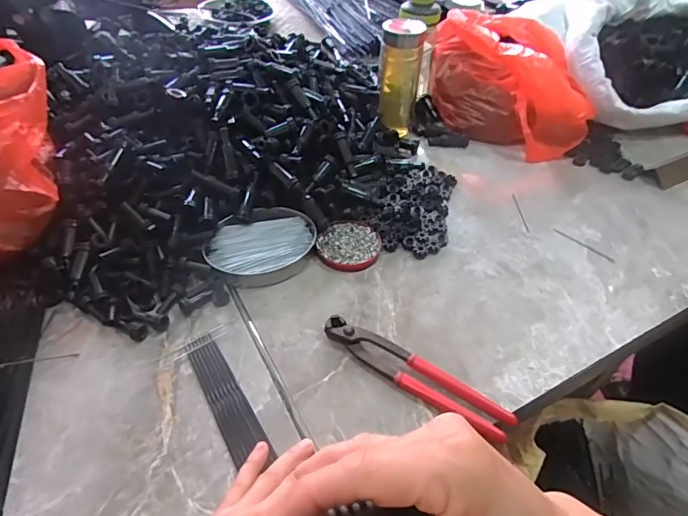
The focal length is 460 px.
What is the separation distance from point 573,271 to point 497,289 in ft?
0.361

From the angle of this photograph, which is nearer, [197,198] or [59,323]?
[59,323]

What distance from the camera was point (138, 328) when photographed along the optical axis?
1.543 ft

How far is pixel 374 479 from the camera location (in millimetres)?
178

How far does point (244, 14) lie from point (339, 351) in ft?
2.926

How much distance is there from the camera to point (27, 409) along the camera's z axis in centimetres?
41.5

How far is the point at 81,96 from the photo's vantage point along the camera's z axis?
0.622 metres

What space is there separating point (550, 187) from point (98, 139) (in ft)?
2.106

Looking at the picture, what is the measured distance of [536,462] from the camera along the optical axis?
1.900 feet

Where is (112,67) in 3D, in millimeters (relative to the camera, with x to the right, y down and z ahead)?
(-325, -268, 644)

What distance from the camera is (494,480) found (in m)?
0.175

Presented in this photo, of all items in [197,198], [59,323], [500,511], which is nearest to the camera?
[500,511]

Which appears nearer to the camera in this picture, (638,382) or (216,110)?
(216,110)

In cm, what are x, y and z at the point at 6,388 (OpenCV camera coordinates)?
(-30.4, 11.8, 41.2)

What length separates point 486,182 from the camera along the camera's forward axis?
704 mm

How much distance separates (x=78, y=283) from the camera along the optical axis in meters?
0.492

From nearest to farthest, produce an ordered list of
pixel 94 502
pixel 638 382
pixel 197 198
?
1. pixel 94 502
2. pixel 197 198
3. pixel 638 382

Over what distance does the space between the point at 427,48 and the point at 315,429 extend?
0.687 m

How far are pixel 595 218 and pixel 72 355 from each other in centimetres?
67.4

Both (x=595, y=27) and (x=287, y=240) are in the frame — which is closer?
(x=287, y=240)

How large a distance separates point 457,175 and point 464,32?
0.872 ft

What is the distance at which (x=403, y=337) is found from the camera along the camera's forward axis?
0.493 meters

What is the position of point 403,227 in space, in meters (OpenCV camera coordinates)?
(0.078, -0.040, 0.596)
